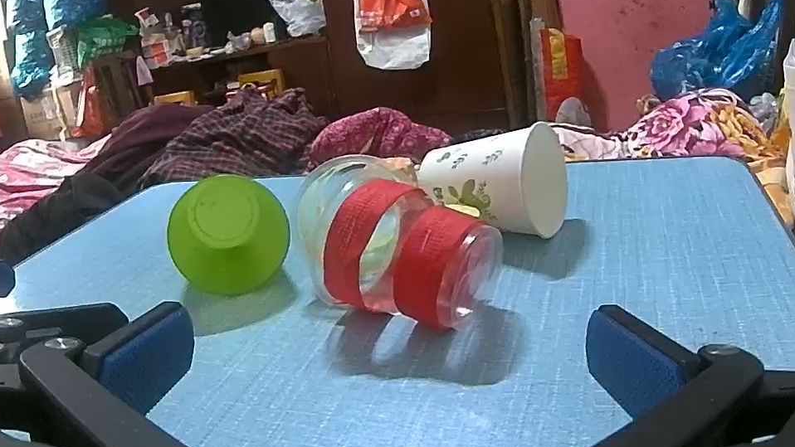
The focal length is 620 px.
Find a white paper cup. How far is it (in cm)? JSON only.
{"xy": [502, 187], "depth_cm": 35.1}
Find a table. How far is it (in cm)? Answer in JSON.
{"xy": [647, 257], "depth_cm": 33.0}
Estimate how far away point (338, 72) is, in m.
2.782
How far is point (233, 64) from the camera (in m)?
3.087
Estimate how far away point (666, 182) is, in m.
0.426
